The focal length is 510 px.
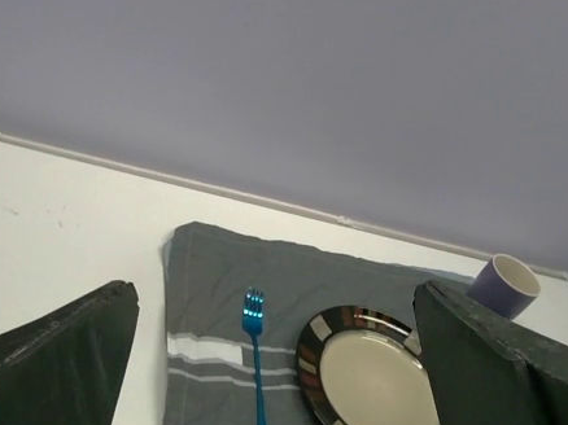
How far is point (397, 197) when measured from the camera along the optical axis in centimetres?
86.7

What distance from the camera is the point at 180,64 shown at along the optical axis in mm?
685

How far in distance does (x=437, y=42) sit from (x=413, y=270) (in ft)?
1.118

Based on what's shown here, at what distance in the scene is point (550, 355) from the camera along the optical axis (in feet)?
0.279

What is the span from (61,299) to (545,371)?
0.530 m

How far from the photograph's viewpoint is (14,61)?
2.173 feet

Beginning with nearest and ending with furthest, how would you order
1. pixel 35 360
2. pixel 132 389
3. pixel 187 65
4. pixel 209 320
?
1. pixel 35 360
2. pixel 132 389
3. pixel 209 320
4. pixel 187 65

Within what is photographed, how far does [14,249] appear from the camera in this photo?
558 mm

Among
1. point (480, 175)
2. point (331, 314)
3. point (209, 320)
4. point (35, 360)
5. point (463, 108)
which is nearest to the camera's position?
point (35, 360)

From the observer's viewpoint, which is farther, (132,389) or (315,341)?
(315,341)

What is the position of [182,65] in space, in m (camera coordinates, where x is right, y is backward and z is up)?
(-0.135, -0.686, 0.196)

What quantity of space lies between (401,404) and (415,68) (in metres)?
0.454

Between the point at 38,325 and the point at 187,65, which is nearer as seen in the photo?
the point at 38,325

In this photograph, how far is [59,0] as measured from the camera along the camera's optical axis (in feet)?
2.037

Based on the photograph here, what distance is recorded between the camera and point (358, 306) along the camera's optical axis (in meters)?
0.664

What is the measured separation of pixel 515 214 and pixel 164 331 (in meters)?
0.682

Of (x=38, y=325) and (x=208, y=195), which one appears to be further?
(x=208, y=195)

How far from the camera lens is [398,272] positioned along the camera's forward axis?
776 mm

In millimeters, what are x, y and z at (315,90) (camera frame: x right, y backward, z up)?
(46, -728, 174)

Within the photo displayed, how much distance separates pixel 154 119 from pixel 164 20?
0.143 m

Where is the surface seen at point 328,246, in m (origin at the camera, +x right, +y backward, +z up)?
(0.070, -0.789, -0.054)

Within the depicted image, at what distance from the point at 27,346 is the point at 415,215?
85.1 cm

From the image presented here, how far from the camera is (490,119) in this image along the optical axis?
0.786 m
